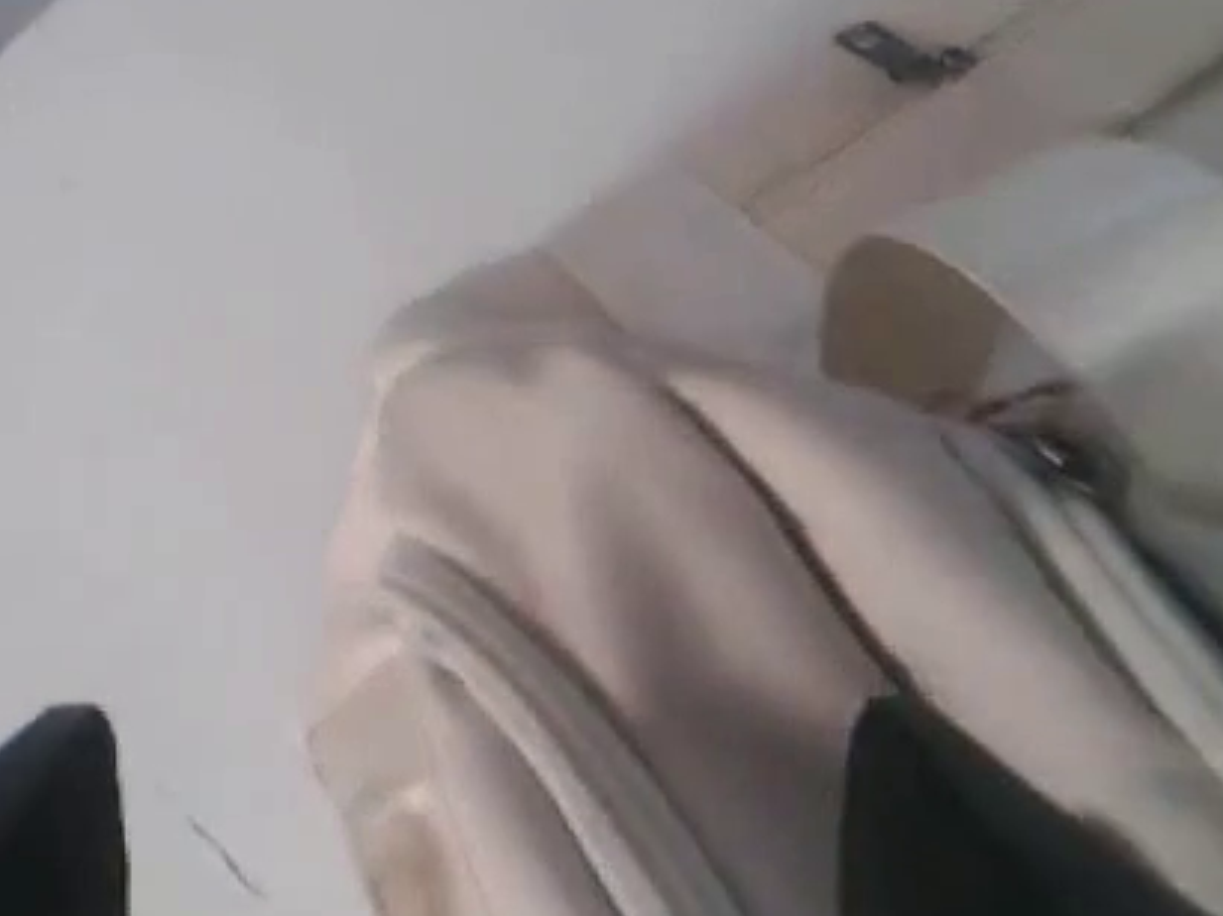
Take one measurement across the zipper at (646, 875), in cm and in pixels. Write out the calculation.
Actual size ≈ 1.3 cm
Edges: (610, 900), (694, 843)
Size in pixels = √((694 − 610)² + (900 − 843)²) = 102 px
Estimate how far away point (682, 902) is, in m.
0.182
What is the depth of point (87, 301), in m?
0.462
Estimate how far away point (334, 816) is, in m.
0.390
